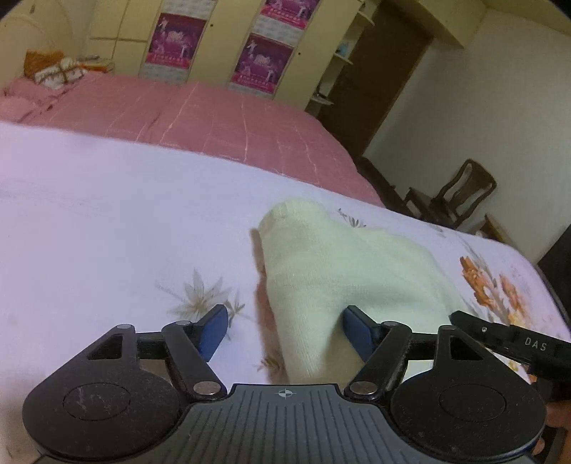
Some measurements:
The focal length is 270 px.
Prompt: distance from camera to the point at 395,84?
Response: 2.46 m.

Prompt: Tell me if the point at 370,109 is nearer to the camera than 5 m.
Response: Yes.

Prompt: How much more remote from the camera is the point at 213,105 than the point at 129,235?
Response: 0.96 m.

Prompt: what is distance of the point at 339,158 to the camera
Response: 1.25 m.

